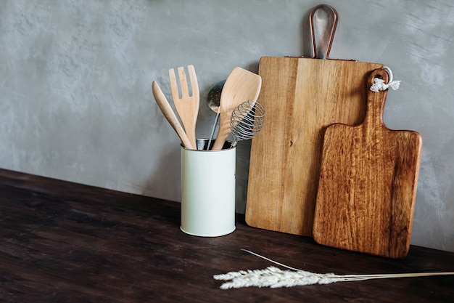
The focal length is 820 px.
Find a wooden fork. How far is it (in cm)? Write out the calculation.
Location: (186, 100)
Opposite edges: (181, 66), (194, 149)
Span in the image = sqrt((194 - 181)^2 + (149 - 66)^2) = 84 px
Actual span: about 15.6 cm
Distance = focal length * actual span / span in the image = 820 * 15.6 / 84 = 152.3 cm
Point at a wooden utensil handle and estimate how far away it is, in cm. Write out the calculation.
Location: (170, 115)
Opposite edges: (152, 83), (193, 149)
Span in the image = sqrt((193 - 152)^2 + (149 - 83)^2) = 78 px
Actual span: about 13.8 cm
Distance = focal length * actual span / span in the image = 820 * 13.8 / 78 = 145.1 cm
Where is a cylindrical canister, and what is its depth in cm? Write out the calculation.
Location: (208, 190)
Opposite edges: (207, 139), (207, 236)
Span in the image = 236 - 139 = 97 px
Actual span: about 17.6 cm
Distance = focal length * actual span / span in the image = 820 * 17.6 / 97 = 148.8 cm
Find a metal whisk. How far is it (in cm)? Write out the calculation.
Location: (246, 120)
Opposite edges: (232, 147), (257, 102)
Span in the image = sqrt((257 - 232)^2 + (147 - 102)^2) = 51 px
Actual span: about 9.4 cm
Distance = focal length * actual span / span in the image = 820 * 9.4 / 51 = 151.1 cm
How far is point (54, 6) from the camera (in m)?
1.763
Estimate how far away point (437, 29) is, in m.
1.400
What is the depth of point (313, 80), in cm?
146.7
